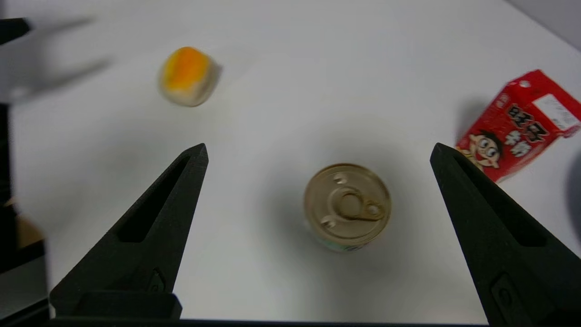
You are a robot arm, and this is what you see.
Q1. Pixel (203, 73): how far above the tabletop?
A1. 3.4 centimeters

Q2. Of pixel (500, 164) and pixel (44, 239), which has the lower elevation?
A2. pixel (44, 239)

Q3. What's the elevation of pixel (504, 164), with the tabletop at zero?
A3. 3.4 centimeters

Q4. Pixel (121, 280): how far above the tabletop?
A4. 18.1 centimeters

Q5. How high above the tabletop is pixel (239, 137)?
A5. 0.0 centimeters

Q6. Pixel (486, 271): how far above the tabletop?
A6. 15.9 centimeters

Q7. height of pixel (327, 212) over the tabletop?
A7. 3.5 centimeters

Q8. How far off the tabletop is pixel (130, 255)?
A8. 17.7 centimeters

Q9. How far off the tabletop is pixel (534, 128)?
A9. 7.6 centimeters

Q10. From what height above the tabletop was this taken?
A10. 24.6 centimeters

